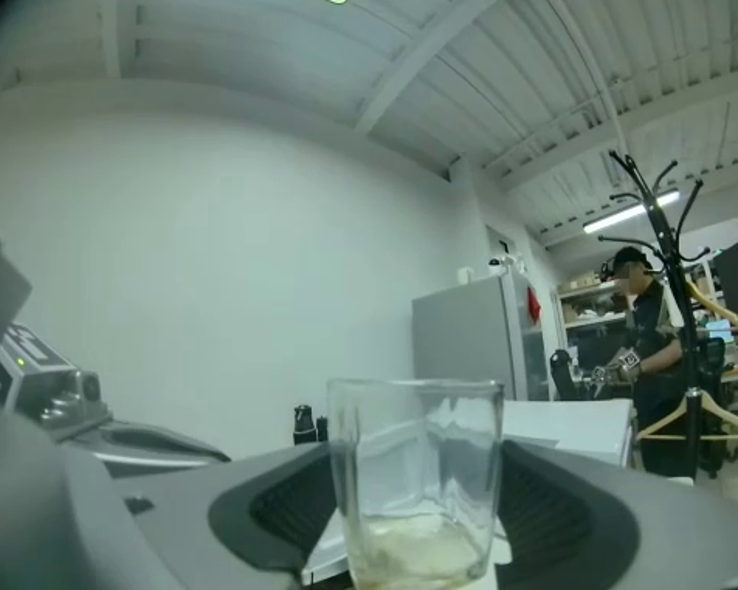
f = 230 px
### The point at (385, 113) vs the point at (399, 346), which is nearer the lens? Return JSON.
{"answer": "point at (399, 346)"}

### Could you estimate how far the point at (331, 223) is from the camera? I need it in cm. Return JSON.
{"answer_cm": 120.2}

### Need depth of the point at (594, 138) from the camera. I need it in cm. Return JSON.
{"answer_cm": 117.9}

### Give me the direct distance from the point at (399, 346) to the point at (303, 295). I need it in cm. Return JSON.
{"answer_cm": 53.1}

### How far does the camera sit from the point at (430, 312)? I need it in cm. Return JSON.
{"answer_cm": 108.0}

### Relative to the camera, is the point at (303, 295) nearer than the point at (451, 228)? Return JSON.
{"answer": true}

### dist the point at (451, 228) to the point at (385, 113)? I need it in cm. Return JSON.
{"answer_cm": 97.1}

